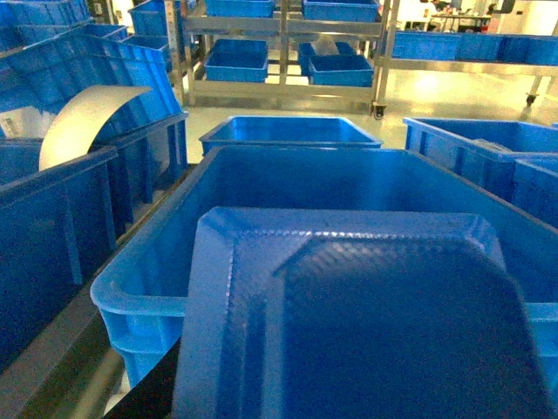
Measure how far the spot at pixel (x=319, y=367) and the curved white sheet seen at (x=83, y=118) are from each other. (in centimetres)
55.9 centimeters
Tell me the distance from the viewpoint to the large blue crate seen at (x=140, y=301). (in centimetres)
17.6 centimeters
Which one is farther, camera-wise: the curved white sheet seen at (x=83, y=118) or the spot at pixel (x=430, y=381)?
the curved white sheet seen at (x=83, y=118)
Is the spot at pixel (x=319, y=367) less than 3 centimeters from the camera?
nope
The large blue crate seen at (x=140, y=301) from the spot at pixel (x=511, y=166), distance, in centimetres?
59.2 centimeters
